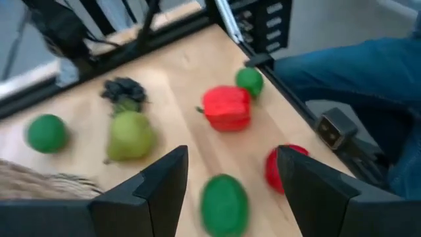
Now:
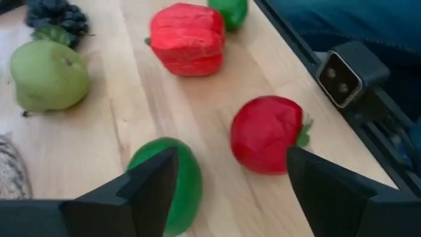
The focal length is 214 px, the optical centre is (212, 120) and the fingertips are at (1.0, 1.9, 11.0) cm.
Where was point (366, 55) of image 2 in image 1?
[343, 117]
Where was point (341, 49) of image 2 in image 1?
[327, 114]
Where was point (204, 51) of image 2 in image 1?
[239, 116]
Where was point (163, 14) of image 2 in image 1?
[211, 93]
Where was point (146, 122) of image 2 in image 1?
[200, 164]
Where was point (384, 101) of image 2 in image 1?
[358, 145]
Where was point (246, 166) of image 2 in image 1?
[276, 191]
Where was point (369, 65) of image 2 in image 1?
[345, 123]
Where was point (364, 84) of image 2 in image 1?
[344, 135]
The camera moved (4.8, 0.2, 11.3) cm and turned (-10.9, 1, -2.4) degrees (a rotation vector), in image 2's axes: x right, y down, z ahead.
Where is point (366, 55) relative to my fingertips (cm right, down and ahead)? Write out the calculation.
In image 1: (343, 117)
Lens distortion: small
Without the rotation = (343, 117) rotated by (10.9, -1, 2.4) degrees = (341, 81)
Disparity in y = 81 - 55 = 26 px
Pixels from centre = 81 - 120 = -39 px
Depth = (focal length * move down - pixels from centre * move ahead) / disparity = (214 * 0.2 - (-39) * 11.3) / 26 = (42.8 - (-440.7)) / 26 = 483.5 / 26 = 18.6 cm
Right of the camera ≈ 13.7 cm
Down from the camera ≈ -5.7 cm
Offset = (right, down, depth) - fingertips = (13.7, -5.7, 18.6) - (1.0, 1.9, 11.0) = (12.7, -7.6, 7.6) cm
Is that point where the fingertips would close? no
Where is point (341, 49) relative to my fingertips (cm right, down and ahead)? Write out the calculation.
In image 1: (327, 114)
Lens distortion: small
Without the rotation = (327, 114) rotated by (10.9, -1, 2.4) degrees = (326, 78)
Disparity in y = 78 - 49 = 29 px
Pixels from centre = 78 - 120 = -42 px
Depth = (focal length * move down - pixels from centre * move ahead) / disparity = (214 * 0.2 - (-42) * 11.3) / 29 = (42.8 - (-474.6)) / 29 = 517.4 / 29 = 17.8 cm
Right of the camera = (x - centre x) * depth / focal length = (341 - 212) * 17.8 / 214 = 10.7 cm
Down from the camera = (y - centre y) * depth / focal length = (49 - 120) * 17.8 / 214 = -5.9 cm
Offset = (right, down, depth) - fingertips = (10.7, -5.9, 17.8) - (1.0, 1.9, 11.0) = (9.7, -7.8, 6.8) cm
Is that point where the fingertips would close? no
